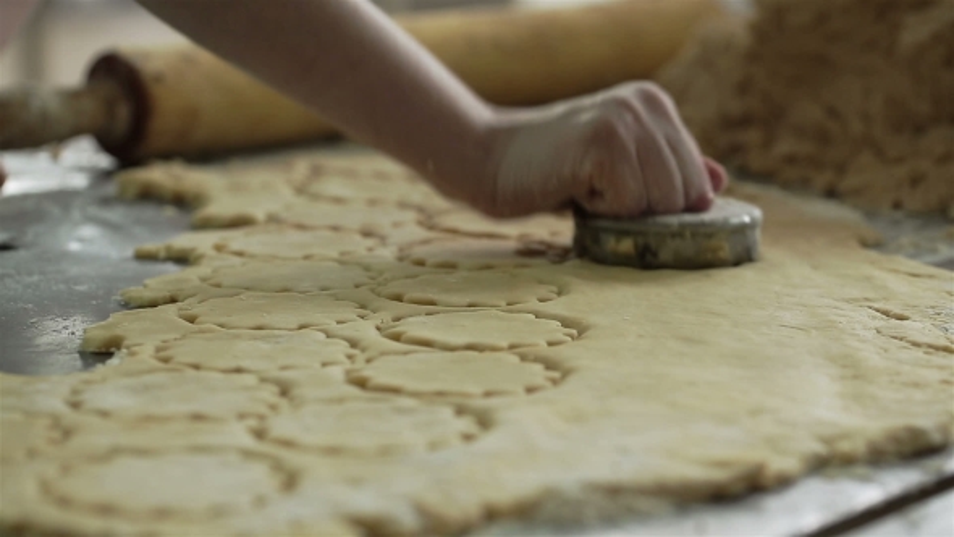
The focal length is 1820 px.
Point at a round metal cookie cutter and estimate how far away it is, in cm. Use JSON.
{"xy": [673, 238], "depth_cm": 77.0}
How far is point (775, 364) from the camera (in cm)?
63.8
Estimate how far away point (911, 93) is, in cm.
99.0
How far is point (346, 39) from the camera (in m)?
0.765
